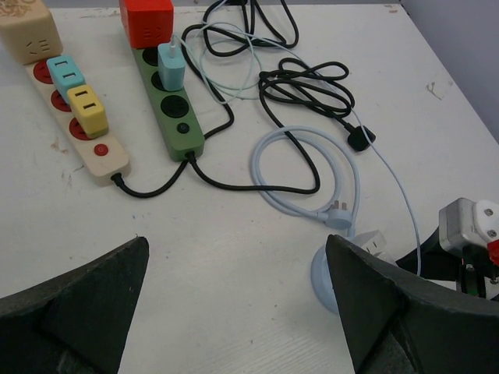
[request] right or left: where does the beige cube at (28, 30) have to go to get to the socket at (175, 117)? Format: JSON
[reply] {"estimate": "right"}
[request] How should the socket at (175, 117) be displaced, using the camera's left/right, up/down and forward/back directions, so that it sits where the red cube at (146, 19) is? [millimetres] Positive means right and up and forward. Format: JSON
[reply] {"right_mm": -36, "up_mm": 125, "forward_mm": -10}
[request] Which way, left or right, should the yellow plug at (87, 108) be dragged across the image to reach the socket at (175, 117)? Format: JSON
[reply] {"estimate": "right"}
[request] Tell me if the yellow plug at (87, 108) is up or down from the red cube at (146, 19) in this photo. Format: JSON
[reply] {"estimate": "down"}
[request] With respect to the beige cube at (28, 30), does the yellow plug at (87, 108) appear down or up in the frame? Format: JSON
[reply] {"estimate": "down"}
